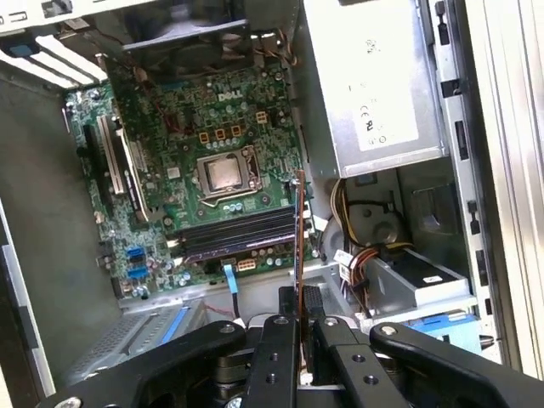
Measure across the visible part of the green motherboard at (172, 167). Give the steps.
Actual span ≈ 24.6 cm
Opposite edges: (87, 186), (298, 141)
Apparent span = √((298 - 87)² + (186 - 141)²) = 216 px
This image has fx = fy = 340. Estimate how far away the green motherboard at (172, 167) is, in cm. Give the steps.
Distance = focal length · actual span / apparent span = 340 · 24.6 / 216 = 38.7 cm
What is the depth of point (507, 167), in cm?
22.7
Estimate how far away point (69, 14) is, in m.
0.21
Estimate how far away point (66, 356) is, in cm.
28.9
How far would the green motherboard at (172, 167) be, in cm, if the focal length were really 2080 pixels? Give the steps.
Distance = focal length · actual span / apparent span = 2080 · 24.6 / 216 = 236.9 cm
